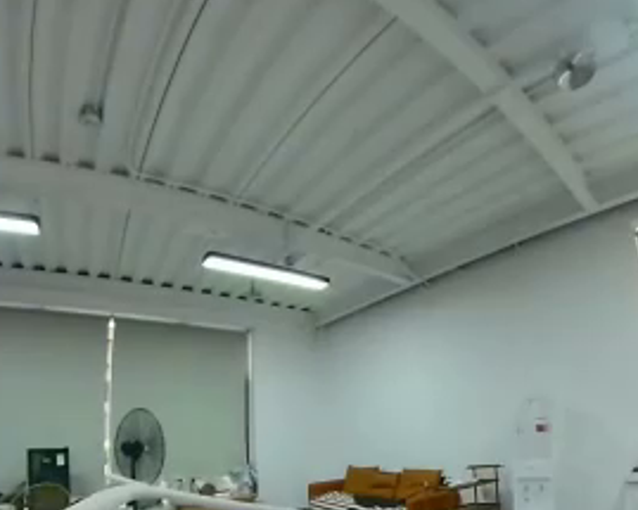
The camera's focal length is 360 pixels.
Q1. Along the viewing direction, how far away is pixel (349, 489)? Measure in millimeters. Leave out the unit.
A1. 3727

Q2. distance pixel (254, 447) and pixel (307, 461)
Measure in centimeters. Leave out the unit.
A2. 82

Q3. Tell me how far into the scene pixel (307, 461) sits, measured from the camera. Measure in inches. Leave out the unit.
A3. 175

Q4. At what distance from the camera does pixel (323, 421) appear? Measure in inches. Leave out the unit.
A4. 188

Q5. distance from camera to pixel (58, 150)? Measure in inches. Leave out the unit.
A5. 96

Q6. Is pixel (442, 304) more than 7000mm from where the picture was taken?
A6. No.

